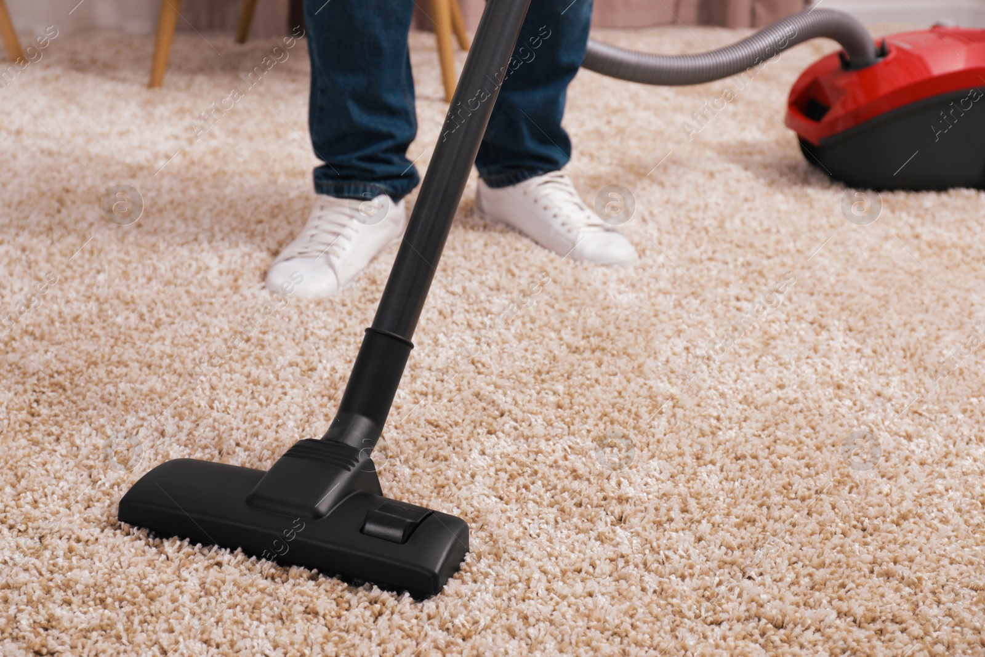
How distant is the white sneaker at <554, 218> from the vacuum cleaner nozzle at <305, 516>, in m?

Around 0.557 m

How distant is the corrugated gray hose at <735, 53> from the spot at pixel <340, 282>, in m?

Around 0.645 m

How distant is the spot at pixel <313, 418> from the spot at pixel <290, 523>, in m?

Around 0.171 m

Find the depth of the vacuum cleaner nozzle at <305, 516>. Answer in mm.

Around 702 mm

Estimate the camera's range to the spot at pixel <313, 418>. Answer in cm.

Around 86.3 cm

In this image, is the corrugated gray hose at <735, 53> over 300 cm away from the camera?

No

